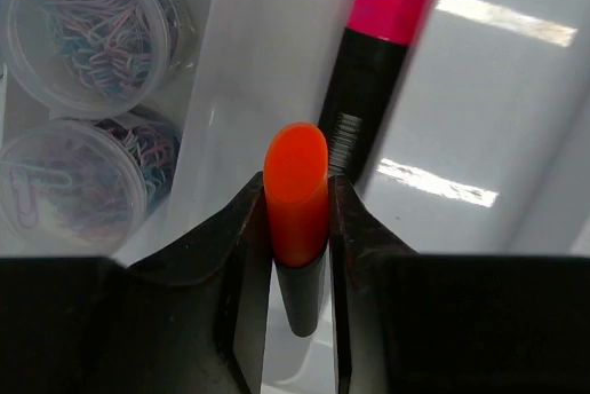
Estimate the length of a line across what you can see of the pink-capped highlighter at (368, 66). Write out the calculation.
Physical span ≈ 2.7 cm
Edge pixels: (337, 57), (397, 76)
Span in pixels = sqrt((397 - 337)^2 + (76 - 57)^2) = 63 px
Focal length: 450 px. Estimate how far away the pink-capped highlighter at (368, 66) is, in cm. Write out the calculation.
Distance from the camera = focal length * physical span / span in pixels = 450 * 2.7 / 63 = 19.3 cm
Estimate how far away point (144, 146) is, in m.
0.19
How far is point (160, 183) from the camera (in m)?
0.20
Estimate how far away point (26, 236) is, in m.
0.19
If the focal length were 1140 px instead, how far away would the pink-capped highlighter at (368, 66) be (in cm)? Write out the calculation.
Distance from the camera = focal length * physical span / span in pixels = 1140 * 2.7 / 63 = 48.9 cm
